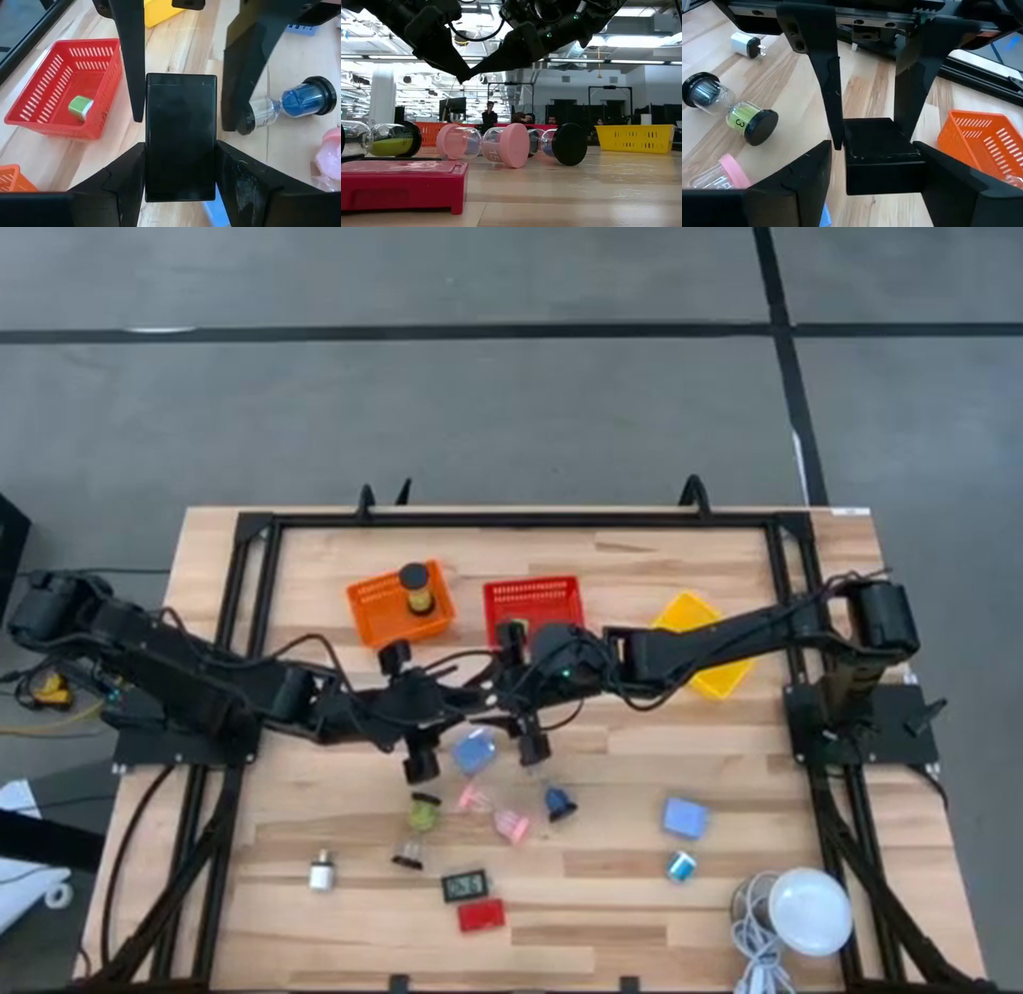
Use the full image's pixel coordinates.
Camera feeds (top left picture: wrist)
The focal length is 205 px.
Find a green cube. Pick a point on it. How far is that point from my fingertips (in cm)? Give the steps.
Where the fingertips would meet: pixel (181, 151), depth ≈ 11.0 cm
Green cube: pixel (80, 107), depth ≈ 27.1 cm
Ahead = object depth − fingertip depth = 27.1 − 11.0 = 16.1 cm
Right of the fingertips ≈ -11.9 cm
Down from the fingertips ≈ -3.0 cm
Distance = √(ahead² + right² + down²) = √(16.1² + (-11.9)² + (-3.0)²) = 20.2 cm
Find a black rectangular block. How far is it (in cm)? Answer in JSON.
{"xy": [180, 125], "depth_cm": 9.6}
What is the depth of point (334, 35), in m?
0.31
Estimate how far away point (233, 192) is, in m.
0.08
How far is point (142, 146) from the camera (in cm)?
9.7
